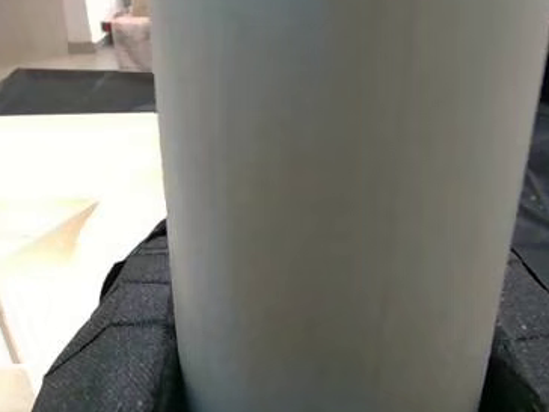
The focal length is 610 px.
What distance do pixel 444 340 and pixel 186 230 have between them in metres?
0.03

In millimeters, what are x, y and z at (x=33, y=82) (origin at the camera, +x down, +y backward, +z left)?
(-171, -820, 333)

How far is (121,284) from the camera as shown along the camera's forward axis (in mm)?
73

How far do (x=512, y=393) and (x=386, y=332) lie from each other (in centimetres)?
1.7

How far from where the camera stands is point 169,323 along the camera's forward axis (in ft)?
0.22

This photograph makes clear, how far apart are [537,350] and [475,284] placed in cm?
1.4

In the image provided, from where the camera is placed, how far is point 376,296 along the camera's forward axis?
0.178 feet

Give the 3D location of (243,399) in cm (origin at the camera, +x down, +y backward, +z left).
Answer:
(1.9, -6.1, 0.3)

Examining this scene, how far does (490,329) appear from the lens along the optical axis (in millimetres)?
62

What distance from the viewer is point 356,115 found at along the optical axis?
0.183ft

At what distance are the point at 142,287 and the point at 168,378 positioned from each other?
0.01 m

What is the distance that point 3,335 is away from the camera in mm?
341

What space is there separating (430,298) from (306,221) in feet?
0.04

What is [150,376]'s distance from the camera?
0.201 feet

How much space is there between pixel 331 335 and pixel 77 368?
27mm

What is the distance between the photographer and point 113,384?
0.06 metres

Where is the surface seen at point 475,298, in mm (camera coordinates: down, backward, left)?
(8, -58, -19)

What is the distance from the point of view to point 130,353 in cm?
6.4
